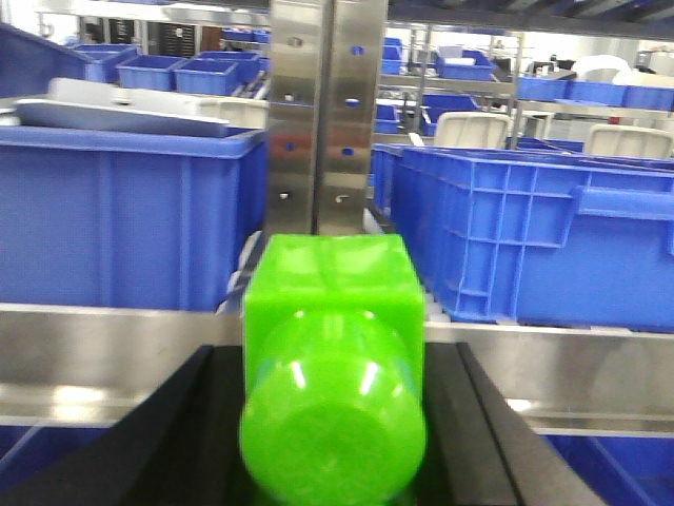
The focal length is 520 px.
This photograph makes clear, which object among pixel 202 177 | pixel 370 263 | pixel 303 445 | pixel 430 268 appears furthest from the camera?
pixel 430 268

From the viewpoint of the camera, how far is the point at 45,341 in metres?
0.437

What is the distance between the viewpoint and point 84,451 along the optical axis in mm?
73

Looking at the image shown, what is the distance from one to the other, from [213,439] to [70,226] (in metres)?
0.384

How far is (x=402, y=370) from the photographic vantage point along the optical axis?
0.271 feet

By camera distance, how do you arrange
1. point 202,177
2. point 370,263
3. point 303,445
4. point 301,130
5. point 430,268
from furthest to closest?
point 430,268, point 301,130, point 202,177, point 370,263, point 303,445

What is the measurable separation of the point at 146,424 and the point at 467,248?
0.436 meters

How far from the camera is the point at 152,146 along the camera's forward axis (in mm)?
399

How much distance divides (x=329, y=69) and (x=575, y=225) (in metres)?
0.265

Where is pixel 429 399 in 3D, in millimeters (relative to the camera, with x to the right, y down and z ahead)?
(18, 30, 92)

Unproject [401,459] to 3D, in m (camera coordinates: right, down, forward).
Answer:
(0.011, 0.033, 0.076)

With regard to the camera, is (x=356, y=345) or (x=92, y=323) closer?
(x=356, y=345)

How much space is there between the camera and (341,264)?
0.323 feet

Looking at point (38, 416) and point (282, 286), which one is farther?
point (38, 416)

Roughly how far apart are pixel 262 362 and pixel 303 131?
0.419m

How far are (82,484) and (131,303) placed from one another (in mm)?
400

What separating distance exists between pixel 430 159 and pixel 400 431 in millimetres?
569

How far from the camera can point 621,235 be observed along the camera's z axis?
0.478 meters

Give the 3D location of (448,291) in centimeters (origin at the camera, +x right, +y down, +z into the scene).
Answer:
(12.5, 6.3, 53.0)

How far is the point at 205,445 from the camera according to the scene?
0.086 meters

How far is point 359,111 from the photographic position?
1.610 feet

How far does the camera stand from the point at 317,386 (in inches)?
2.96

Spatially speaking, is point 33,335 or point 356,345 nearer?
point 356,345
